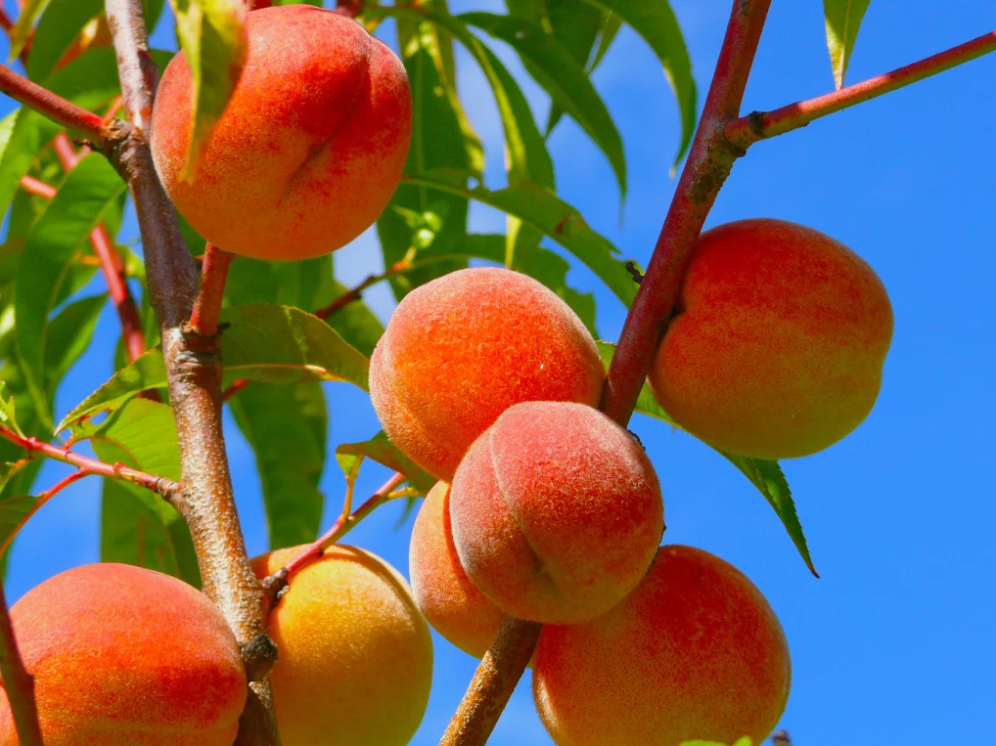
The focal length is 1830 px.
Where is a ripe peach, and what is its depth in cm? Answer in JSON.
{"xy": [664, 665], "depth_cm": 43.0}
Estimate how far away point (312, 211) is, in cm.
45.5
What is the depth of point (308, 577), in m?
0.534
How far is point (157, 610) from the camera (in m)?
0.448
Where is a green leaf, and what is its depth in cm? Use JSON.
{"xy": [247, 358], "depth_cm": 55.3}
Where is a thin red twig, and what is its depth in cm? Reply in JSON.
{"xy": [64, 453], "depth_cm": 54.6}
